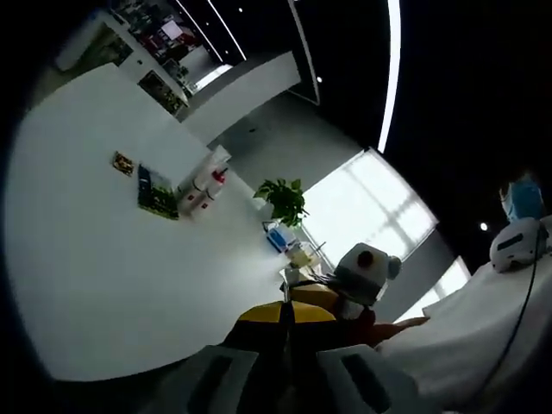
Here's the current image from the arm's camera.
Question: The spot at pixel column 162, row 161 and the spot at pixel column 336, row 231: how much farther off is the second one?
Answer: About 2.01 m.

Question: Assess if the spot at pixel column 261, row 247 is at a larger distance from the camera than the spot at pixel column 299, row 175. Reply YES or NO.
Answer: NO.

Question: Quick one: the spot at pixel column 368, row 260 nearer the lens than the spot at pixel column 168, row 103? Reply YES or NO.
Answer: YES.

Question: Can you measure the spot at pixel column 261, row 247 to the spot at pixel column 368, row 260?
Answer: About 0.62 m.

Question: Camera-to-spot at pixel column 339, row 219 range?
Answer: About 2.48 m.

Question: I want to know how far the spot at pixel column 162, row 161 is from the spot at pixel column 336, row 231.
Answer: About 2.31 m.

